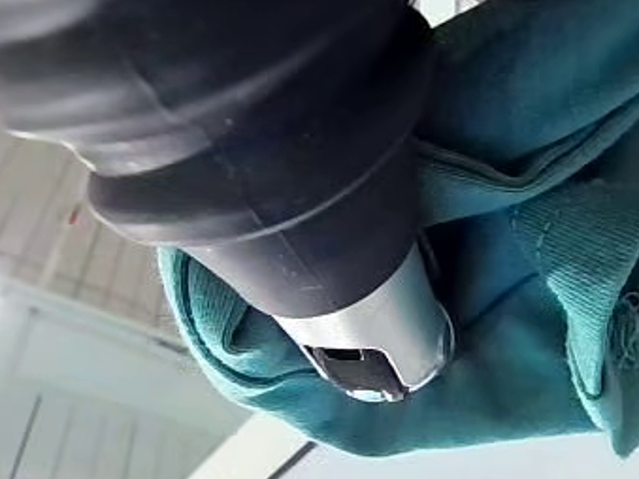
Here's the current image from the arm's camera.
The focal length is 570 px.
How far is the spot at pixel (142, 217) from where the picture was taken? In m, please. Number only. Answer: 0.068
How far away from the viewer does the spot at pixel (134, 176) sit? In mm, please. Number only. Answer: 65
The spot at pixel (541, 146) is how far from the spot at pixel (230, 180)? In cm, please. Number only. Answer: 4.8
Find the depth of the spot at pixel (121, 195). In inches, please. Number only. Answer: 2.6
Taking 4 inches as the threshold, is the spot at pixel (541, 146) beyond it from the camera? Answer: no
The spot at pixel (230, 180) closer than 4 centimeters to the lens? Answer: no
